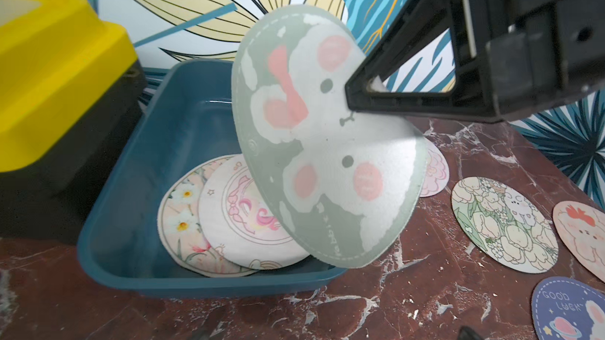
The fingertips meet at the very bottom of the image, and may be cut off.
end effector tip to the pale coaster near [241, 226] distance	23.5 cm
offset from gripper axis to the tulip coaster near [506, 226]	right: 28.8 cm, down: 13.8 cm
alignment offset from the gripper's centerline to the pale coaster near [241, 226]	left: 11.1 cm, down: 7.8 cm
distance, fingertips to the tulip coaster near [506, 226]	42.6 cm
